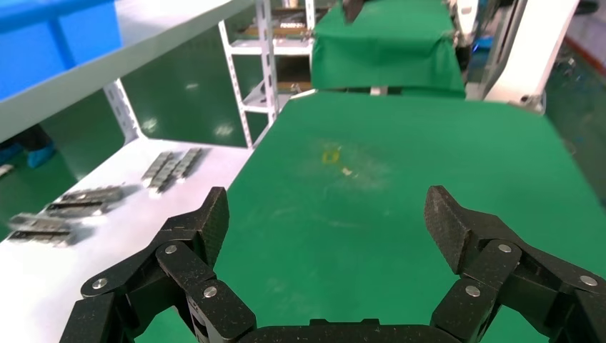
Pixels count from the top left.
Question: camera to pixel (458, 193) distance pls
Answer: 0.500 metres

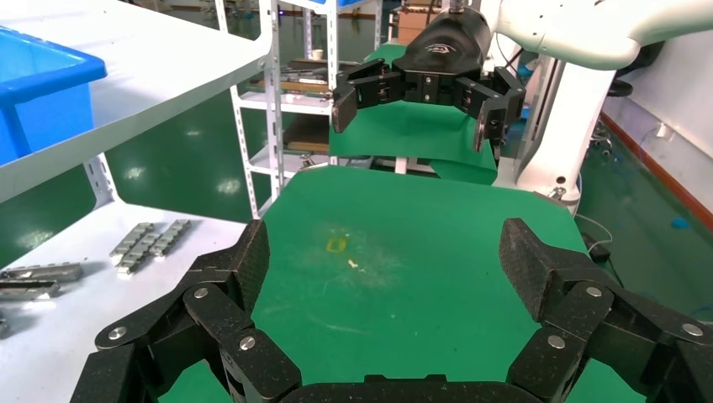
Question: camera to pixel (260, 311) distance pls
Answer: 0.532 metres

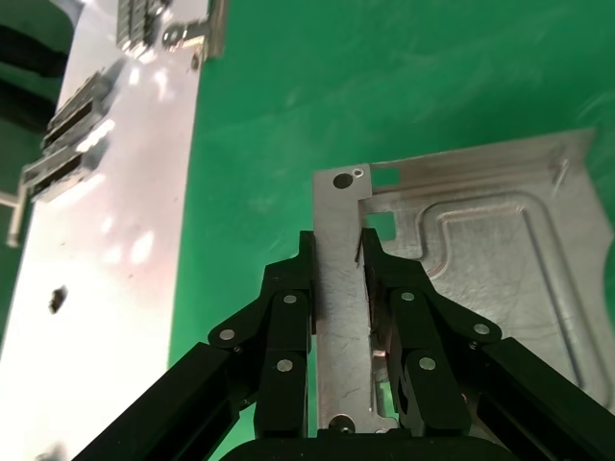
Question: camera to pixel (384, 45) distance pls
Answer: 0.282 metres

